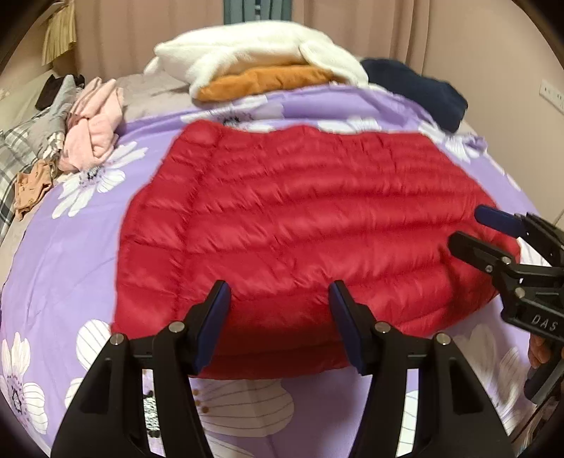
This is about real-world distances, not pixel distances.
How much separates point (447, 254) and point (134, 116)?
0.657 meters

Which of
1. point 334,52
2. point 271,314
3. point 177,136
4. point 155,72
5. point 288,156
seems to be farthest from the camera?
point 334,52

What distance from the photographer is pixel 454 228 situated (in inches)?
6.02

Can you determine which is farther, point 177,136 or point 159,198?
point 177,136

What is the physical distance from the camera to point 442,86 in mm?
393

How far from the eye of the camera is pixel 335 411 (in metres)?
0.116

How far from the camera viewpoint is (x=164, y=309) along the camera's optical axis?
10.6cm

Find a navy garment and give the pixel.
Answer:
(423, 91)

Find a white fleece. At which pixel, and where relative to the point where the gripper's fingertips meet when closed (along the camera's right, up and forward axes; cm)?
(254,53), offset (-6.3, 42.9, 22.9)

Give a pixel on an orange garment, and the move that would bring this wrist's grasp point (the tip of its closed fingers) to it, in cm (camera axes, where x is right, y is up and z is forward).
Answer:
(268,82), offset (-3.0, 35.2, 25.9)

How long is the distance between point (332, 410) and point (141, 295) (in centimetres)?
15.8

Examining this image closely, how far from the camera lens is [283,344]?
10.7cm

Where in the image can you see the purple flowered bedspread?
(71, 246)

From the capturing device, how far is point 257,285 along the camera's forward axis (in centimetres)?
11.9

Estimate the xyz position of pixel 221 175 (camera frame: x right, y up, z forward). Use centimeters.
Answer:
(-5.4, 4.8, 18.1)

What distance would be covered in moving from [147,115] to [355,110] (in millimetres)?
509

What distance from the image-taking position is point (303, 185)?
0.544 feet

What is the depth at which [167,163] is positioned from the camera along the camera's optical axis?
188 mm

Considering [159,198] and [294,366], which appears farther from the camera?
[159,198]

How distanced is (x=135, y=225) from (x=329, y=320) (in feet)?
0.508

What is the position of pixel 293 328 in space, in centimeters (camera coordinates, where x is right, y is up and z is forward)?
(0.6, -5.3, 10.7)
